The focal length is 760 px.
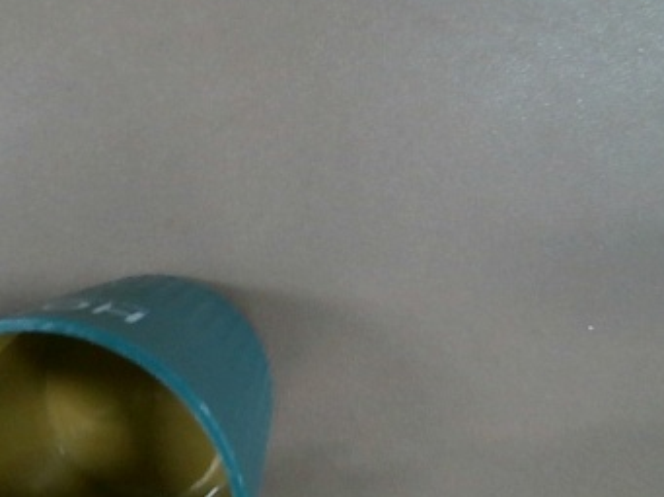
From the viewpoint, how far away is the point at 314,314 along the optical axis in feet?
0.773

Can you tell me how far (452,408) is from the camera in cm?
23.8

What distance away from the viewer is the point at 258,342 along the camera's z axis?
0.755 ft

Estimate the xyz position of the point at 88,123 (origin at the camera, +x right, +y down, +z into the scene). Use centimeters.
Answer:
(-7.6, -3.9, 23.0)

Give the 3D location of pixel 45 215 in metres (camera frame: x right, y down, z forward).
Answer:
(-0.091, -0.010, 0.232)

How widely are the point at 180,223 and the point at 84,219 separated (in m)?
0.030

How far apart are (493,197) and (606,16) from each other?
0.205 ft

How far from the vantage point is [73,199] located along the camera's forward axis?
9.12 inches

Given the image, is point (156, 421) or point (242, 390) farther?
point (156, 421)

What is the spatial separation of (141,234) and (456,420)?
114mm

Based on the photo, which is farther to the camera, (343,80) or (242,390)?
(343,80)

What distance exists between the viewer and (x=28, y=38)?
0.746ft

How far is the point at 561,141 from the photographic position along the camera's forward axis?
0.232 metres

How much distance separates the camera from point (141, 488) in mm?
234

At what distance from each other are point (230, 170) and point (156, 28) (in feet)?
0.161

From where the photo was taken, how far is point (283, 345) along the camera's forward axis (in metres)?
0.236

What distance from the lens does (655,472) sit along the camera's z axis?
0.241 metres

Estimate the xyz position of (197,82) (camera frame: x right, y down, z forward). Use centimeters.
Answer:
(-4.1, -5.1, 22.9)

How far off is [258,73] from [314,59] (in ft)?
0.058

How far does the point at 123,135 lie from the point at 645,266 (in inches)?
6.47
